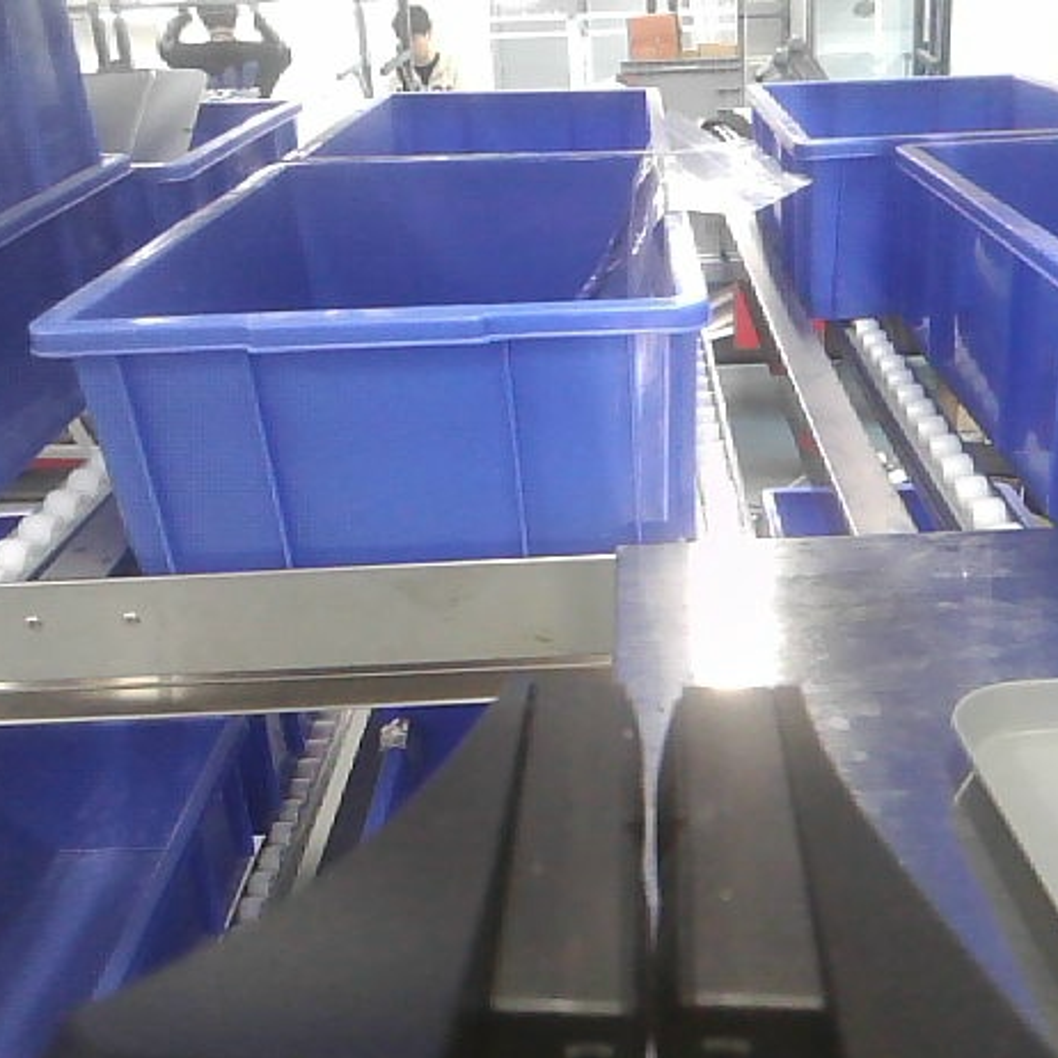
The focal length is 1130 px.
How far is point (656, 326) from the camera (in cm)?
58.4
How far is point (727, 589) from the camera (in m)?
0.566
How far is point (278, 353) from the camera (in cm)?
58.9
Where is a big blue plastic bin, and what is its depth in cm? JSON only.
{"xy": [374, 360], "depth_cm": 59.3}
